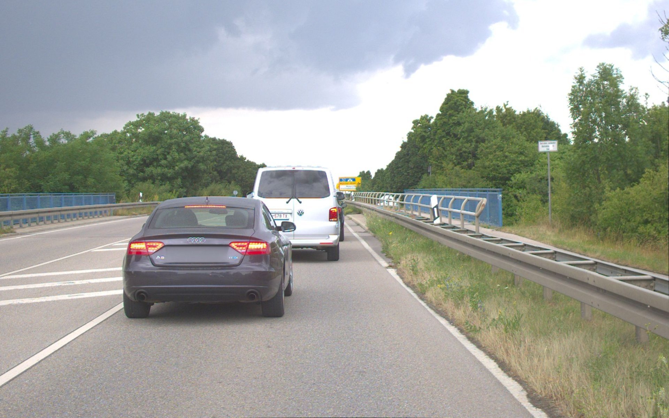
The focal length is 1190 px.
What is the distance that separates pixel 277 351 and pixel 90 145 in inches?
2266

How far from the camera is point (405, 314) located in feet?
46.4

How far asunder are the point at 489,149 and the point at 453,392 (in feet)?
203

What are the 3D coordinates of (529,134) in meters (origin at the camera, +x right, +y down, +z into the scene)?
(12.02, -4.22, 72.68)

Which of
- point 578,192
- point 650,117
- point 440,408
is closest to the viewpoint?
point 440,408

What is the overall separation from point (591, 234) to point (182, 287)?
20.3 meters

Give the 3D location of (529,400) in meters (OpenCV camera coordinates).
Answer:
(1.41, 1.38, 8.51)

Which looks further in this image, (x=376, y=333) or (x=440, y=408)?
(x=376, y=333)

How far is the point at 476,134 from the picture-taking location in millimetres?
71914

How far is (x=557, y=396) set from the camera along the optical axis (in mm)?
8308

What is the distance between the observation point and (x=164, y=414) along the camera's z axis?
8062mm

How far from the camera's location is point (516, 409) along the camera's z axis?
26.8 feet

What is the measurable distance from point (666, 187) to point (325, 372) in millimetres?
20209

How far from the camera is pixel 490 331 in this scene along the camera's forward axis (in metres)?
11.5

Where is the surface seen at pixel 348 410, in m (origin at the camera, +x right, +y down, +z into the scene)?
(0.11, 1.41, 8.22)

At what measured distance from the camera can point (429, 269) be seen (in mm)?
19218

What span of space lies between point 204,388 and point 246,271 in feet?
12.3

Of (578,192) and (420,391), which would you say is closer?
(420,391)

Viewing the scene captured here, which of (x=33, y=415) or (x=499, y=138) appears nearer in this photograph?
(x=33, y=415)

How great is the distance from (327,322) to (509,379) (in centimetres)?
426

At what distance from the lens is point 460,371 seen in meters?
9.78

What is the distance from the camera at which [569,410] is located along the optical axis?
25.6ft

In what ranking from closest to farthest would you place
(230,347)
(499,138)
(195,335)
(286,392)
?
(286,392)
(230,347)
(195,335)
(499,138)
